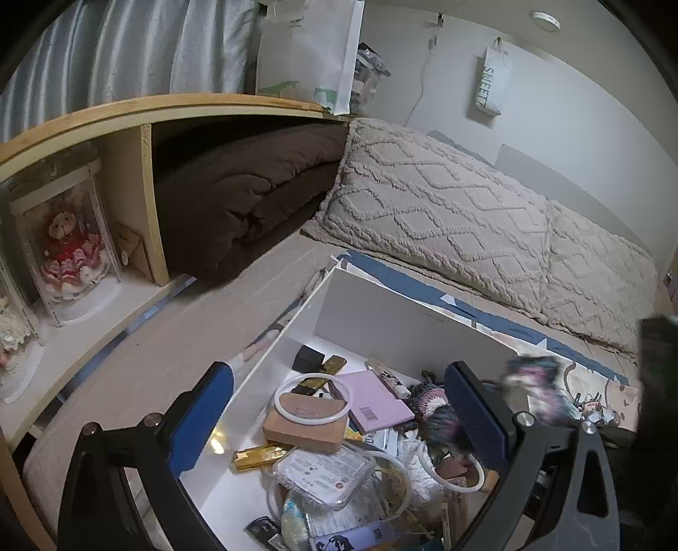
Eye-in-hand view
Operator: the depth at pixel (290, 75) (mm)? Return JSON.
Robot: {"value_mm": 503}
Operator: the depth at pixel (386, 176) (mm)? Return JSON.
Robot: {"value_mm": 579}
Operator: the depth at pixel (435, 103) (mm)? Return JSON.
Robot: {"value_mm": 828}
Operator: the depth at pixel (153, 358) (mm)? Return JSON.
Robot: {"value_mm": 278}
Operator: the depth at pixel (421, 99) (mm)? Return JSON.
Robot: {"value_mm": 844}
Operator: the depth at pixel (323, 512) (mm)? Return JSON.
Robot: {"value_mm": 158}
